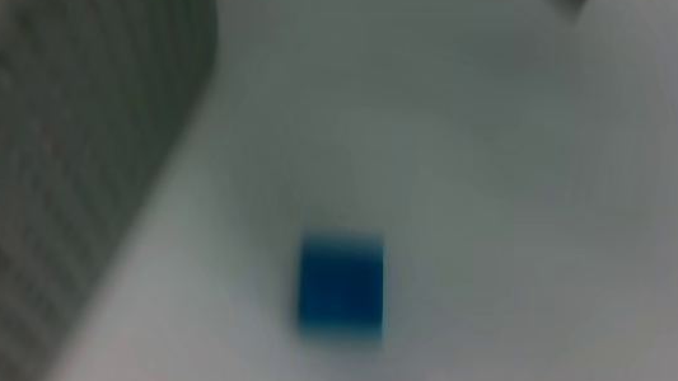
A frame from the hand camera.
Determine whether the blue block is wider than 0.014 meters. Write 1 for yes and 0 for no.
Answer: 1
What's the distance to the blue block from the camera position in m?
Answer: Roughly 0.303 meters.
